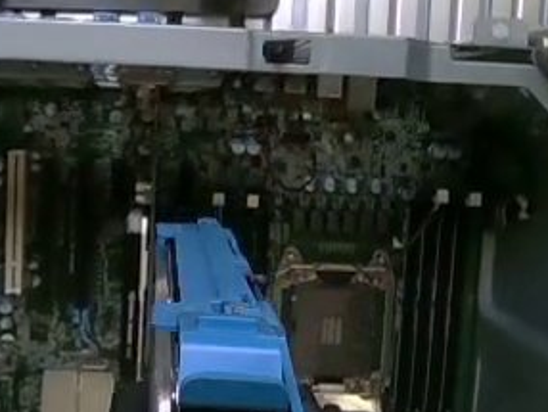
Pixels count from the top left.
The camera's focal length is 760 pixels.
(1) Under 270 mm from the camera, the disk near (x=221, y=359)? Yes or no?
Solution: Yes.
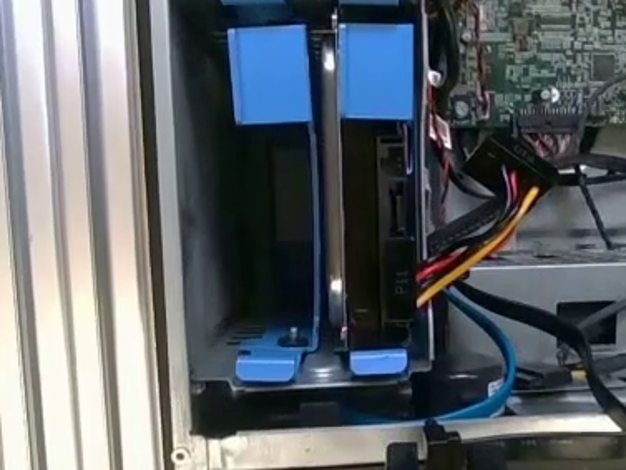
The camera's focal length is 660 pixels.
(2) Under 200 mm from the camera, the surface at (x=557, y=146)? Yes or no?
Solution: No.
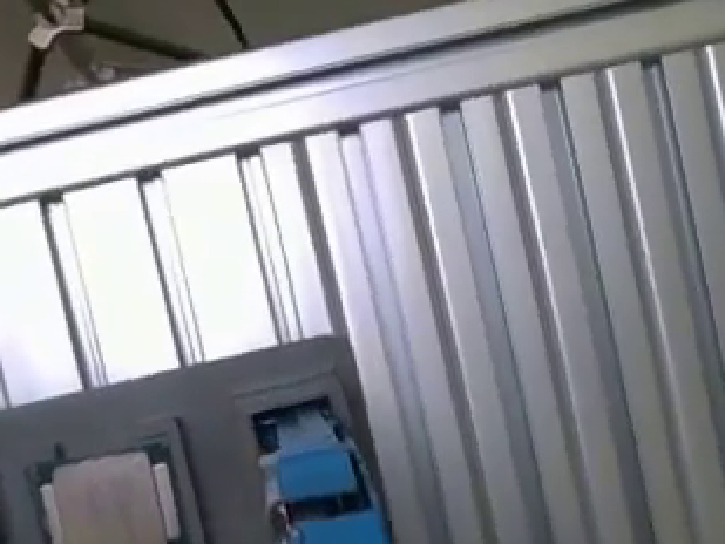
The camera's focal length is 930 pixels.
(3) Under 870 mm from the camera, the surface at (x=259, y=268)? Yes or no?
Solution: Yes.
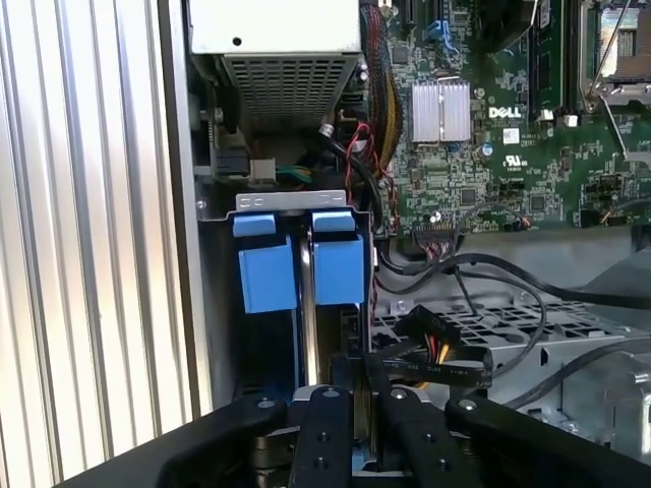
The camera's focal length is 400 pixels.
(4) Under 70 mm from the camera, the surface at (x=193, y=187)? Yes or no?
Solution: No.
